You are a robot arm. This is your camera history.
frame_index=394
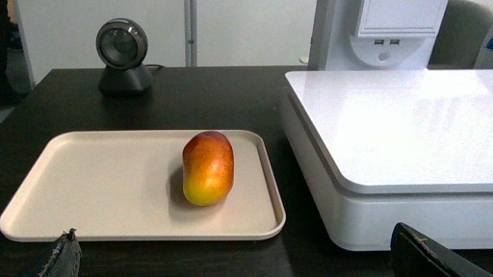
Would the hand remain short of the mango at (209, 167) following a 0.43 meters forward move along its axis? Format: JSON {"answer": false}
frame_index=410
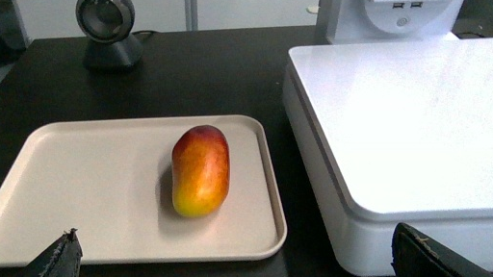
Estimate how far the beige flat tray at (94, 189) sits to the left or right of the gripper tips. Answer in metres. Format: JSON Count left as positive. {"left_m": 0.124}
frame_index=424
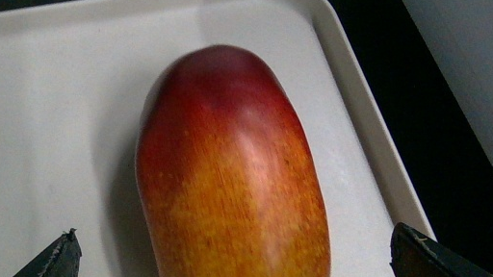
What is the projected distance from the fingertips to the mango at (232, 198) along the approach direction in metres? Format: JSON {"answer_m": 0.012}
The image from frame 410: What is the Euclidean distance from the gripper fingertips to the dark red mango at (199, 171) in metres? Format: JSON {"answer_m": 0.275}
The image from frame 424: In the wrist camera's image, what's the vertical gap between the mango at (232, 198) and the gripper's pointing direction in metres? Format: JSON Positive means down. {"down_m": -0.003}
